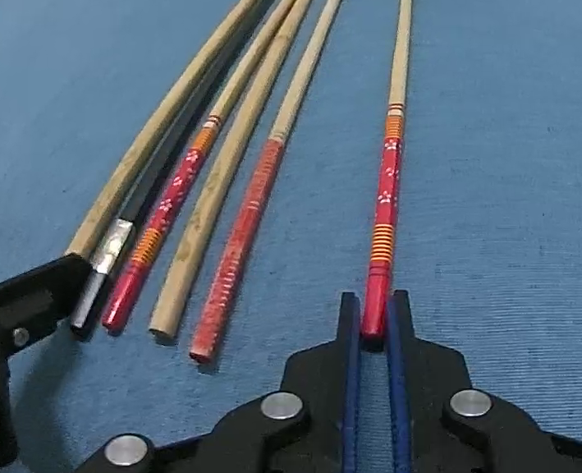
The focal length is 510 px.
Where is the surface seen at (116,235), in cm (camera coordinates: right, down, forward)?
(-5.6, 0.1, 15.6)

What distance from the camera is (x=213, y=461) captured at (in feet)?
0.23

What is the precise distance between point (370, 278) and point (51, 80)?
0.21 metres

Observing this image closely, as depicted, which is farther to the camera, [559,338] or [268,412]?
[559,338]

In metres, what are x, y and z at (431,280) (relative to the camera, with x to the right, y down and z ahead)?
(0.037, 0.012, 0.129)

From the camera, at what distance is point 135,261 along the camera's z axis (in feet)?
0.48

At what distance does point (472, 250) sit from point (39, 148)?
18.3 cm

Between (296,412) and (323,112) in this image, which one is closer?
(296,412)

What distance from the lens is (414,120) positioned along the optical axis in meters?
0.17

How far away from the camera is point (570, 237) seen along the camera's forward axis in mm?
127

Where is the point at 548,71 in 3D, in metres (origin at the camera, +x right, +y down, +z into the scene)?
(0.100, -0.064, 0.171)

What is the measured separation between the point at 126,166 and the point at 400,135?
0.10 meters

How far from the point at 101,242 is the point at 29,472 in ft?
0.26

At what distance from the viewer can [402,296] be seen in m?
0.11

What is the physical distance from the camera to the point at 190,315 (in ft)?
0.45

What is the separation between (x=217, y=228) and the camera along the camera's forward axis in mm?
154

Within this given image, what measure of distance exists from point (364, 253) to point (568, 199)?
2.52 inches

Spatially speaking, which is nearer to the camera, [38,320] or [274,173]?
[38,320]

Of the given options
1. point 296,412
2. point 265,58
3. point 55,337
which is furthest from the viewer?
point 265,58

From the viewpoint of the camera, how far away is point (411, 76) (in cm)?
18.2

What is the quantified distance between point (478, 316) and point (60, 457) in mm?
117

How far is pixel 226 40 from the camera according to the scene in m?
0.22

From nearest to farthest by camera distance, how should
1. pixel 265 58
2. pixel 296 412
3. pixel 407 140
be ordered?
1. pixel 296 412
2. pixel 407 140
3. pixel 265 58
